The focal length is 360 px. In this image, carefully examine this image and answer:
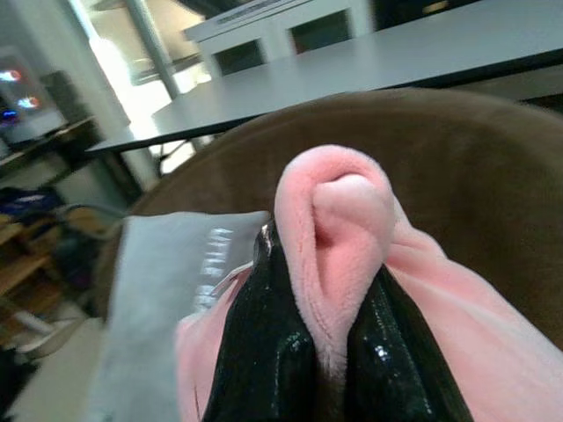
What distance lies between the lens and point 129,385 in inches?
18.25

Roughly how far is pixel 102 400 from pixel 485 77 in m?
0.75

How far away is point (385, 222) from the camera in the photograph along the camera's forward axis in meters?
0.07

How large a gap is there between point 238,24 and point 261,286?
4.760ft

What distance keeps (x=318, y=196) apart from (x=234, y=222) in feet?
1.61

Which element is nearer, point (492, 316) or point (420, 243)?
point (492, 316)

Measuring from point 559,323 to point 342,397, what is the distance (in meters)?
0.40

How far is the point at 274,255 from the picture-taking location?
0.07 meters

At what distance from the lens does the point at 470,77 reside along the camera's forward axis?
0.59m

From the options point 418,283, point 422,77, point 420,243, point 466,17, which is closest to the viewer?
point 418,283

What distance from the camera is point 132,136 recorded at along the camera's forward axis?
1.07 m

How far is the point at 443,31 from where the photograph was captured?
862 mm

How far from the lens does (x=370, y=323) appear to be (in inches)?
2.29

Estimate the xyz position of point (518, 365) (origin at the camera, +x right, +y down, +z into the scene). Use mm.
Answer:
(60, 40, 90)

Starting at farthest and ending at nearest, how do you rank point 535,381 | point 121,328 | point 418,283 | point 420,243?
point 121,328 > point 420,243 > point 418,283 > point 535,381

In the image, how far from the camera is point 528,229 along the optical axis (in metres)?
0.39

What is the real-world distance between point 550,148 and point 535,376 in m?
0.42

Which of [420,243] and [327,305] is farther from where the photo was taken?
[420,243]

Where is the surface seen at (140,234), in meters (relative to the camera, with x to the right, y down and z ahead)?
(-0.225, 0.043, 0.576)

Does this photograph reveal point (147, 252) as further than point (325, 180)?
Yes

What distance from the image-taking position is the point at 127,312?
506mm

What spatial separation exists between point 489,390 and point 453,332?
0.01 meters

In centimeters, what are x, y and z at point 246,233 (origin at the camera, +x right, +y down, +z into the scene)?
(-5.2, 4.0, 55.4)
